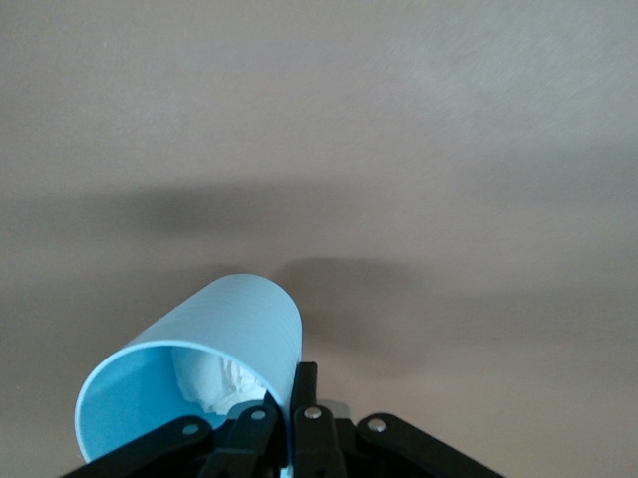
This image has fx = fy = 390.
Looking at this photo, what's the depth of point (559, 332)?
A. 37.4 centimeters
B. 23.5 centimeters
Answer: B. 23.5 centimeters
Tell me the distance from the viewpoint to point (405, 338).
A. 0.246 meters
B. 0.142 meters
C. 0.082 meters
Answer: A. 0.246 meters
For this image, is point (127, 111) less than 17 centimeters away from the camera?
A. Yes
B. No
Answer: B. No
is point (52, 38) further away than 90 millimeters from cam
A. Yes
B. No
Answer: A. Yes
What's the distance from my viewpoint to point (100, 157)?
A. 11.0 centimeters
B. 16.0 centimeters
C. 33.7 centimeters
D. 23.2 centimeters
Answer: D. 23.2 centimeters
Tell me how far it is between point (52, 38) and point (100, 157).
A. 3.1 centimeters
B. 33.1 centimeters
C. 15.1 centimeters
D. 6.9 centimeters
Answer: D. 6.9 centimeters
